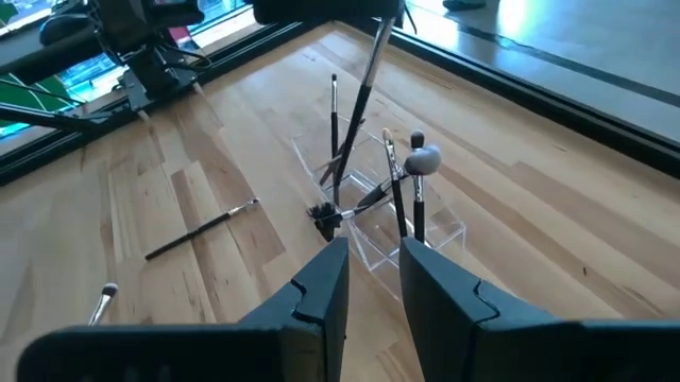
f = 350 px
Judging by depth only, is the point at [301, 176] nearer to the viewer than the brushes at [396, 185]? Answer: No
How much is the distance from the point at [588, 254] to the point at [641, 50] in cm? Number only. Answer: 217.8
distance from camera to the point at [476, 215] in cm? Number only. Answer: 32.8
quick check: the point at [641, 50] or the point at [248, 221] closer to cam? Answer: point at [248, 221]
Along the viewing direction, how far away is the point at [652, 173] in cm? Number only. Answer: 31.3
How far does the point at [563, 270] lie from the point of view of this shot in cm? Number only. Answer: 27.6
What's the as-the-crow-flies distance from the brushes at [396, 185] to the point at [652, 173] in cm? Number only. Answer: 24.8
